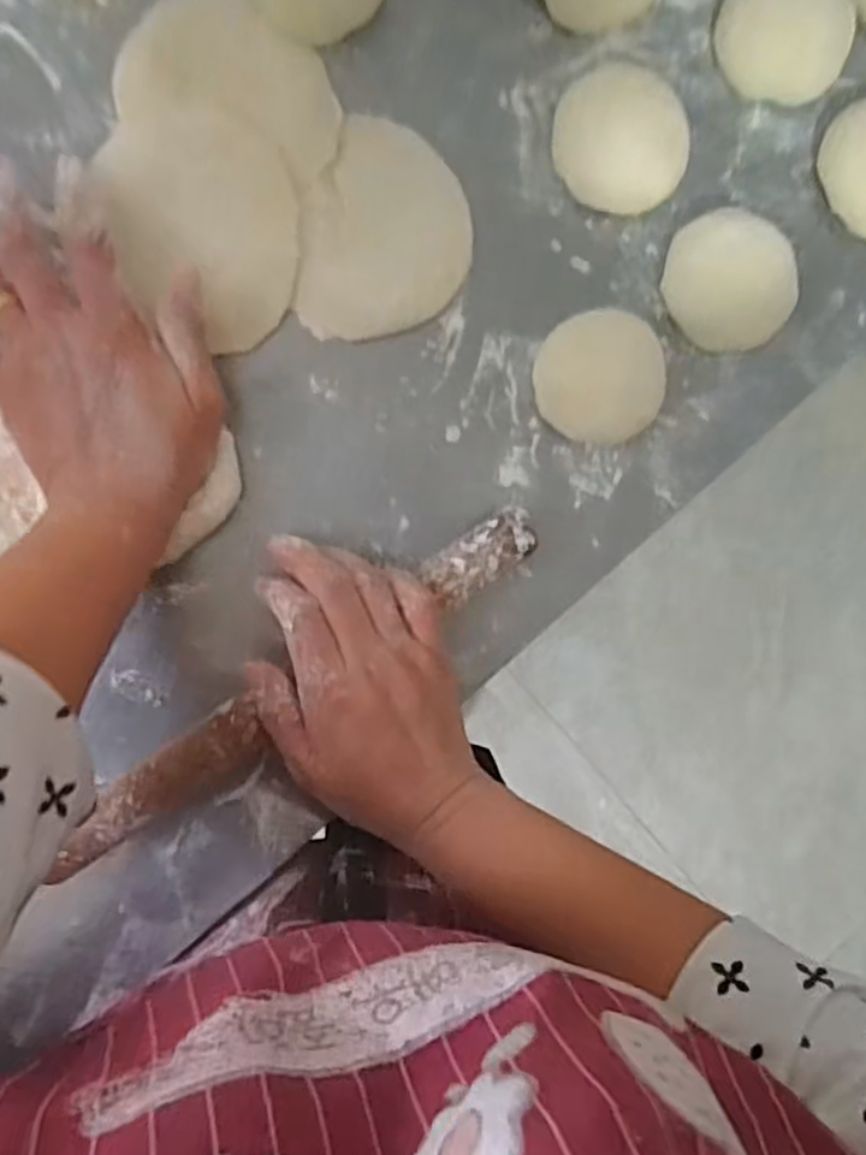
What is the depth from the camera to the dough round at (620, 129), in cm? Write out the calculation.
Opposite edges: (620, 61), (620, 216)
True size parallel to the image plane ≈ 7.7 cm
Size in the image = 216 − 61 = 155 px
Focal length ≈ 800 px
Depth = focal length × true size ÷ size in the image = 800 × 7.7 ÷ 155 = 39.7 cm
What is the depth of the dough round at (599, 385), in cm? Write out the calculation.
Opposite edges: (599, 308), (599, 446)
True size parallel to the image plane ≈ 7.0 cm
Size in the image = 446 − 308 = 138 px
Depth = focal length × true size ÷ size in the image = 800 × 7.0 ÷ 138 = 40.6 cm
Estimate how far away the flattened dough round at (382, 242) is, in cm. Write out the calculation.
Opposite edges: (360, 114), (360, 342)
True size parallel to the image plane ≈ 11.3 cm
Size in the image = 342 − 114 = 228 px
Depth = focal length × true size ÷ size in the image = 800 × 11.3 ÷ 228 = 39.6 cm
